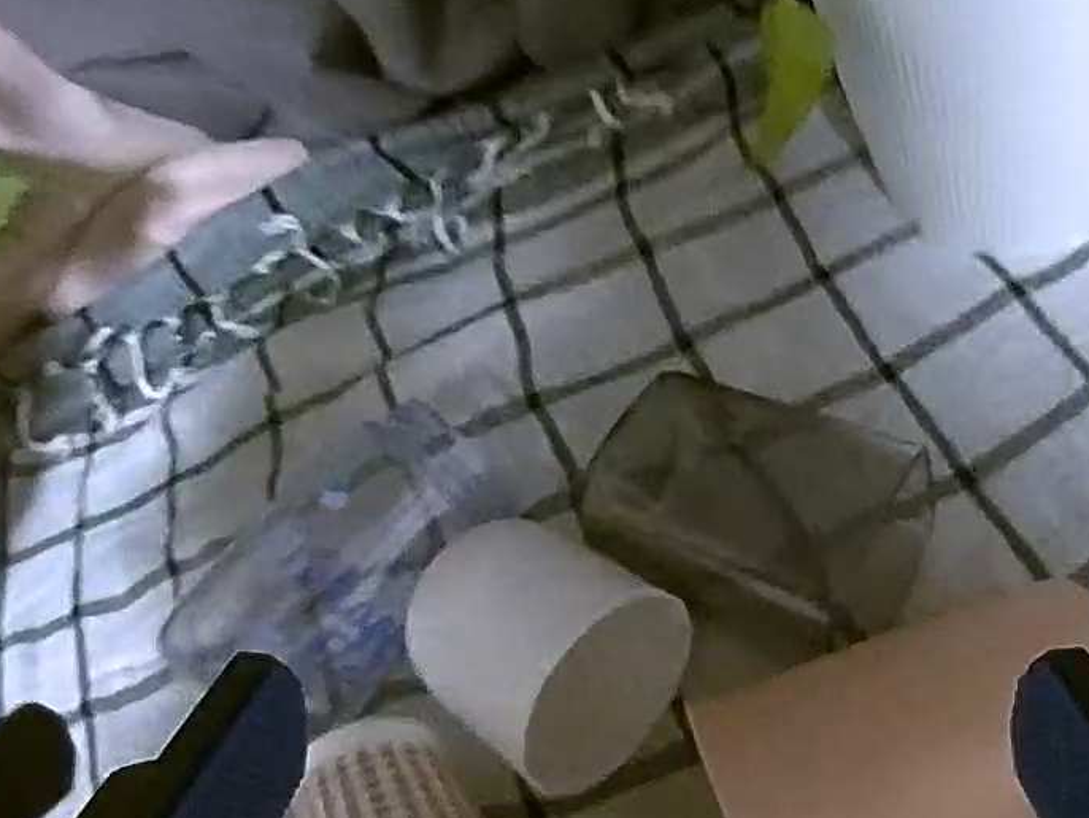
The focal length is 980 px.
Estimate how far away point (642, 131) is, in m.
0.458
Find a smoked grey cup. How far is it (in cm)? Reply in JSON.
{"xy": [756, 528], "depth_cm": 27.0}
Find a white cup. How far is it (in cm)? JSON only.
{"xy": [550, 655], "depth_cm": 24.5}
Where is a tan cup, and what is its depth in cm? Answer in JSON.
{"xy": [899, 766], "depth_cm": 20.5}
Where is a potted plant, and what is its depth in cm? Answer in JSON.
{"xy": [994, 51], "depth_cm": 27.7}
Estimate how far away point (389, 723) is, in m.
0.266
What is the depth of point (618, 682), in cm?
26.7
